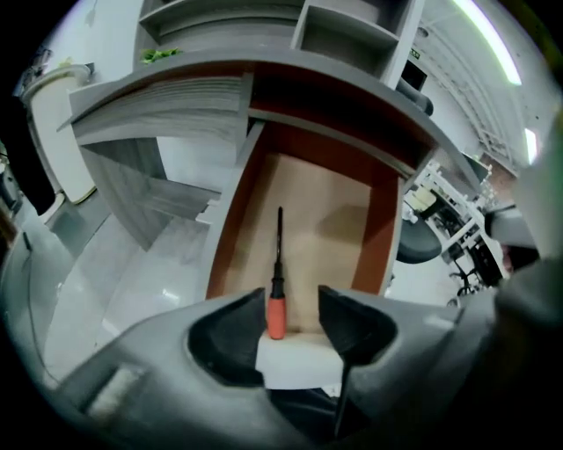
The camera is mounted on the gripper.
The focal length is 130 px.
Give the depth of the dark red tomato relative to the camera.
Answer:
no dark red tomato visible
Where in the image can you see the screwdriver?
Answer:
column 276, row 289
